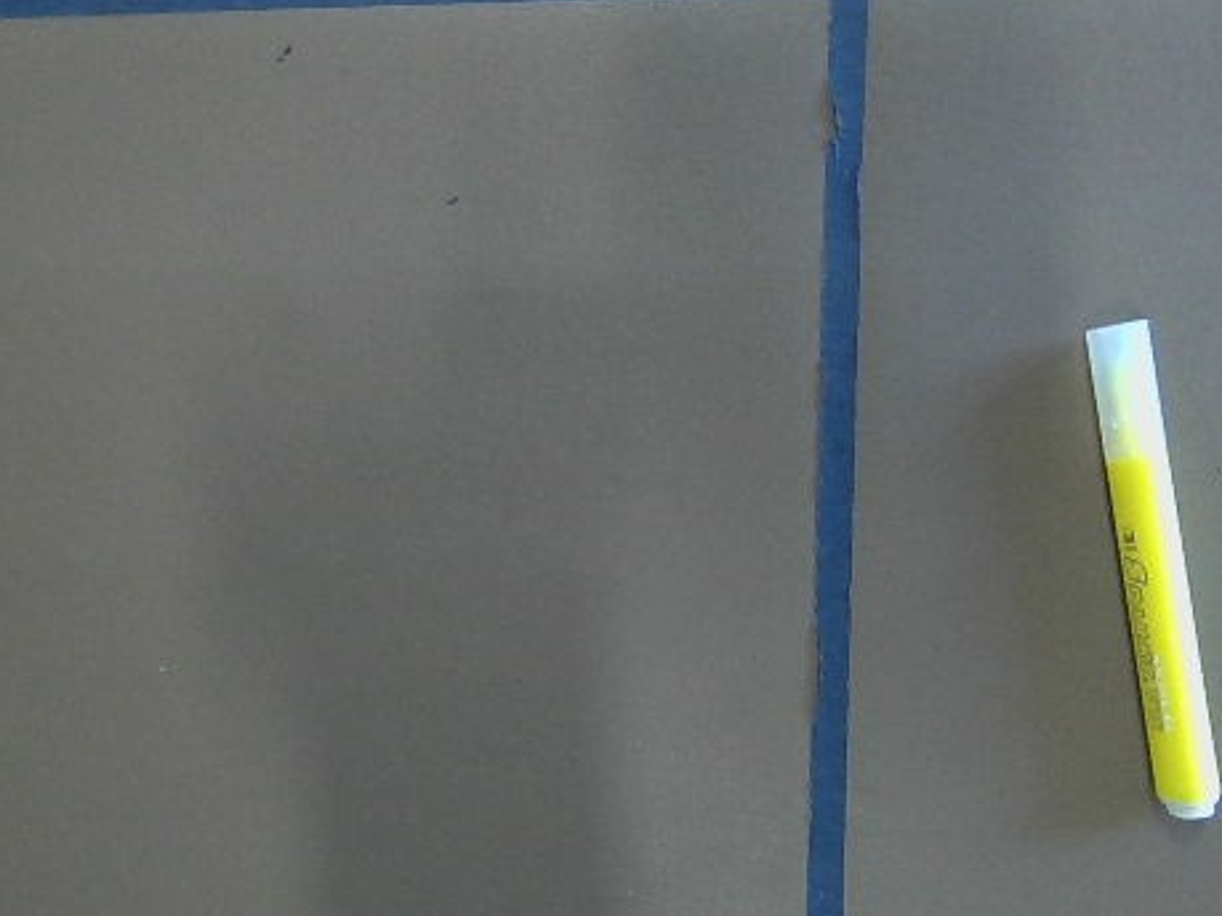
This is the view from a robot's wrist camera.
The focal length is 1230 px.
(1) will need to grip the yellow pen, how wide is it
Solution: 1.7 centimetres
(2) How far is the yellow pen from me, looking through this camera?
Solution: 32.6 centimetres
(3) Please, the length of the yellow pen?
Solution: 13.3 centimetres
